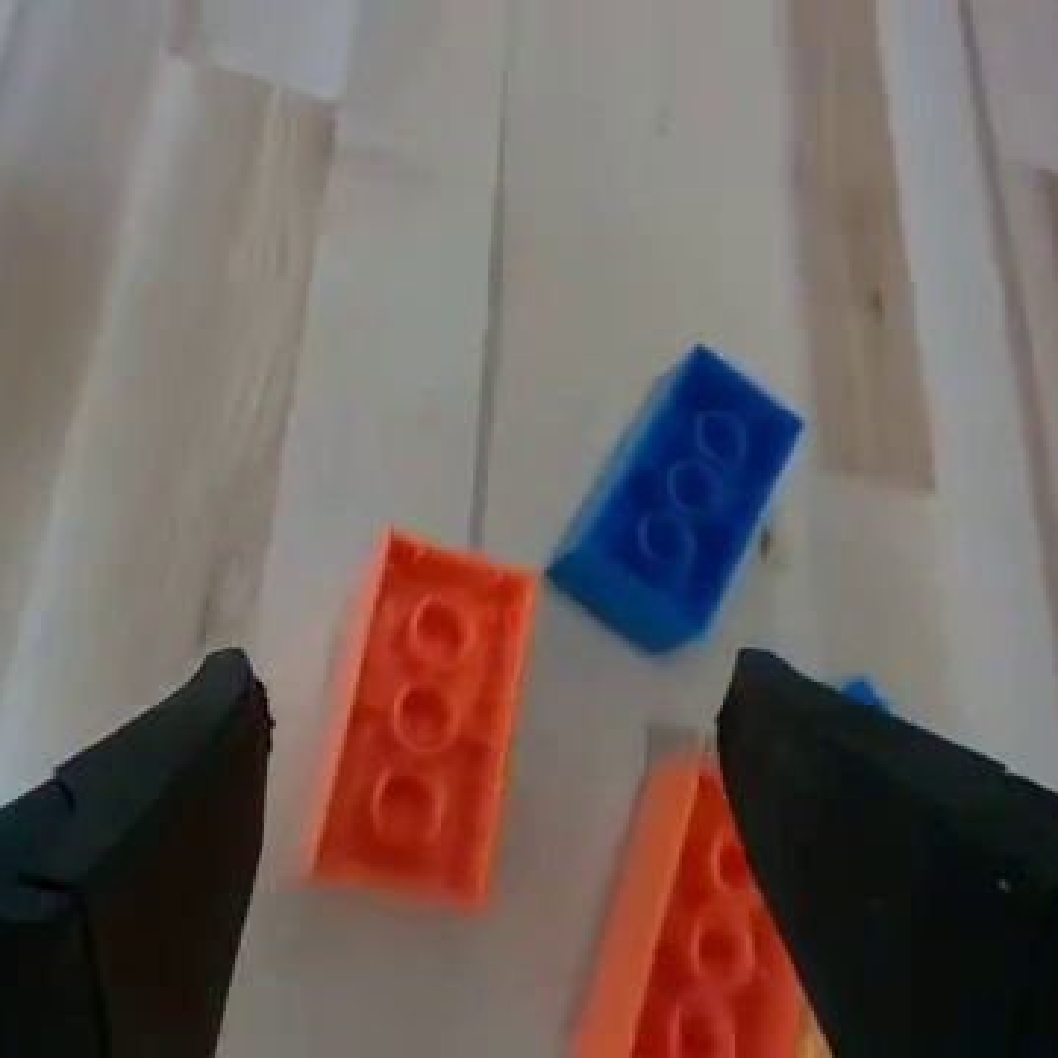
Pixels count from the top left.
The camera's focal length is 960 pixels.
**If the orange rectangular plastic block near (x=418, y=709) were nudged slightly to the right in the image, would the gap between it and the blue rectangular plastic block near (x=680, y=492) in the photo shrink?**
yes

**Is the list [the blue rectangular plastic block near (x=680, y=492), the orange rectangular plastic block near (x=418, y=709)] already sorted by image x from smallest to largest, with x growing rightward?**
no

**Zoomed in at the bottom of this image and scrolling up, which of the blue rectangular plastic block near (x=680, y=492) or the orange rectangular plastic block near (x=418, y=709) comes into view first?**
the orange rectangular plastic block

